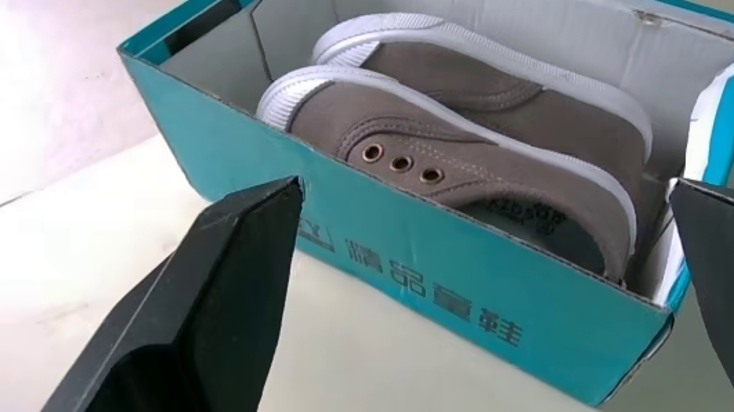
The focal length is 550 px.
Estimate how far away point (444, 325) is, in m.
0.217
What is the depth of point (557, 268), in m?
0.146
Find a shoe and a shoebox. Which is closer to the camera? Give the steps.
Shoe: pixel (550, 199), depth ≈ 18.8 cm
Shoebox: pixel (578, 331), depth ≈ 16.6 cm
Comparison: 16.6 < 18.8
Answer: shoebox
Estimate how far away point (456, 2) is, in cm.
26.7
